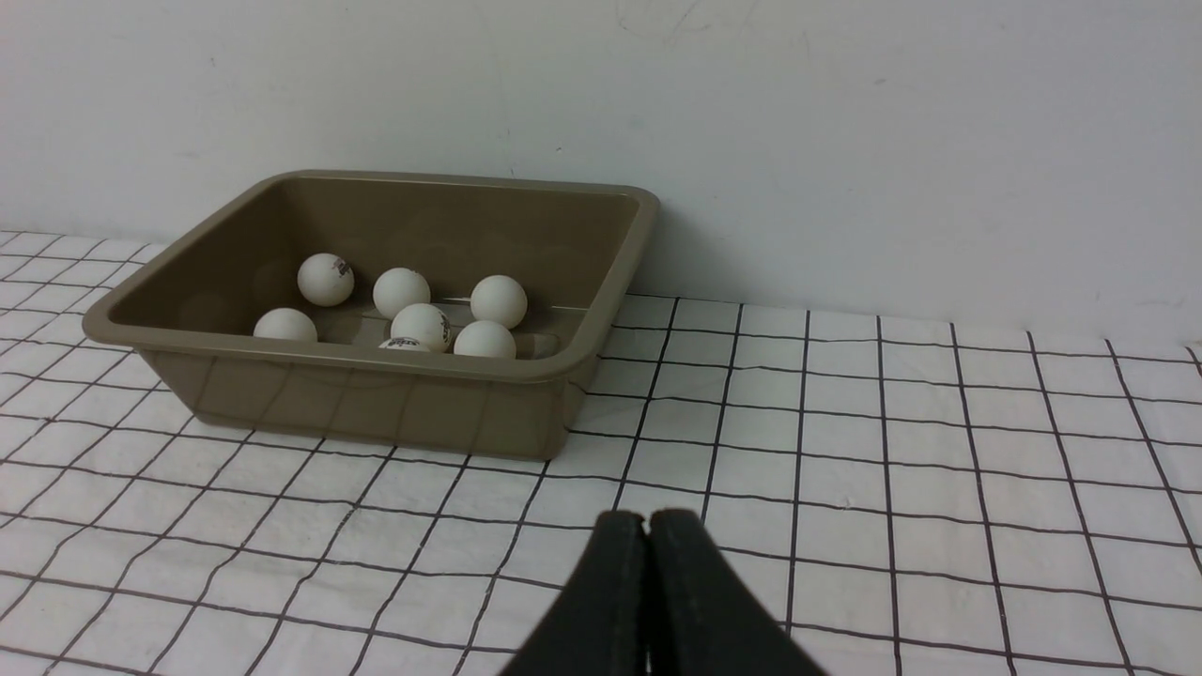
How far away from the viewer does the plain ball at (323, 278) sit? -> 62.6 cm.
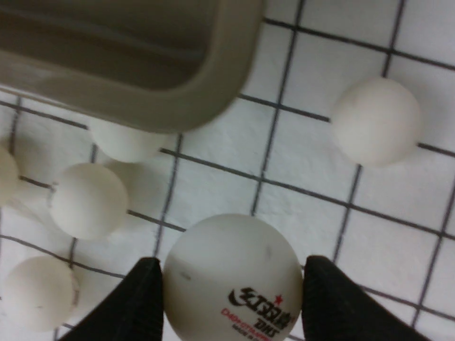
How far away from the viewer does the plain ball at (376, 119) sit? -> 19.1 cm.
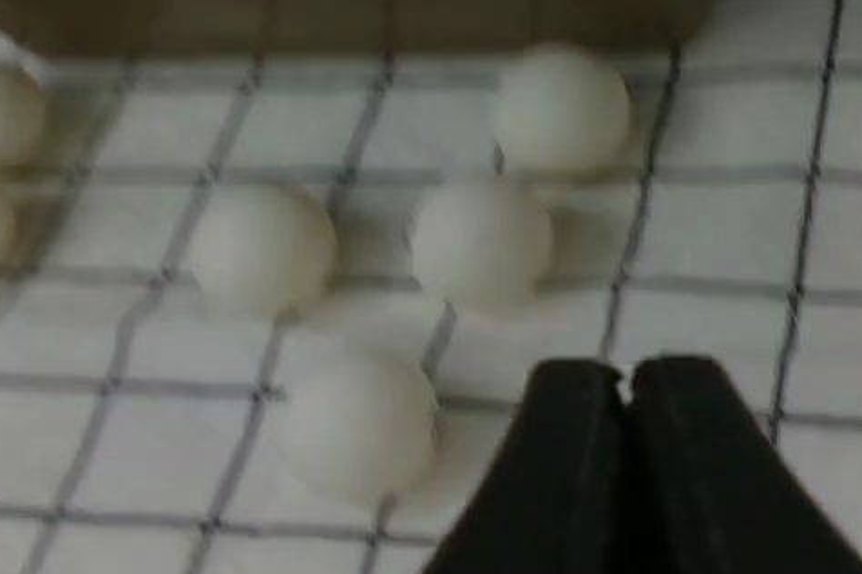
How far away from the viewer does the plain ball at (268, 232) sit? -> 49.3 cm.
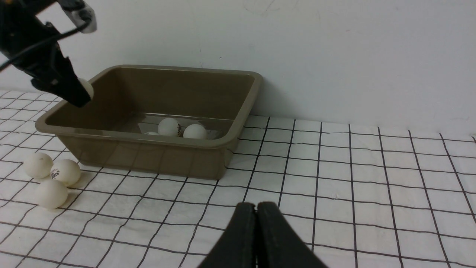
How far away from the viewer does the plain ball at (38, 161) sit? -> 50.4 cm.
